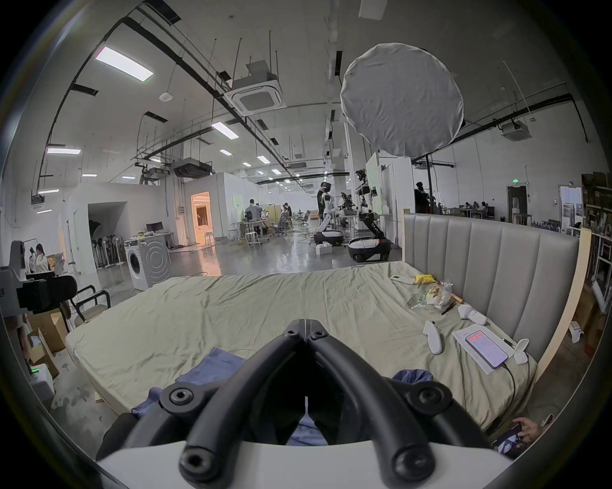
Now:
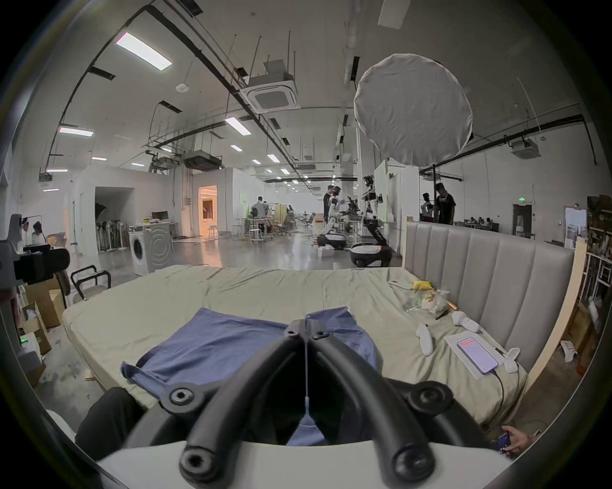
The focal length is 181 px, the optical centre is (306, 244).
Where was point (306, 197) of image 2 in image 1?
[299, 195]
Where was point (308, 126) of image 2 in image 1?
[296, 124]
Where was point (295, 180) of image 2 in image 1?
[287, 180]
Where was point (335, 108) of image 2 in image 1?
[322, 104]
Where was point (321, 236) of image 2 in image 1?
[318, 234]
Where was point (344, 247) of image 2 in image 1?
[341, 243]
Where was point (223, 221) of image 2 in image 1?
[218, 226]
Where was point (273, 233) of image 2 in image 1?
[269, 234]
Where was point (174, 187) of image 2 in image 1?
[167, 197]
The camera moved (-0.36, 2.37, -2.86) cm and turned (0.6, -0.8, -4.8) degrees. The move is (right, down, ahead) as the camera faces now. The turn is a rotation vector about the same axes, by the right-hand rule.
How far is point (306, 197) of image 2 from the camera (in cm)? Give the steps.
Same point in image 1: (299, 195)
Lens distortion: small
Corrected for the turn = (299, 195) rotated by (-0.6, 0.8, 4.8) degrees = (306, 197)
Shift in x = 306 - 306 = 0 px, too small to triangulate
Depth by eye ≈ 770.8 cm
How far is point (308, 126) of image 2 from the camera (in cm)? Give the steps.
Same point in image 1: (296, 124)
Lens distortion: too large to triangulate
Depth by eye ≈ 702.7 cm
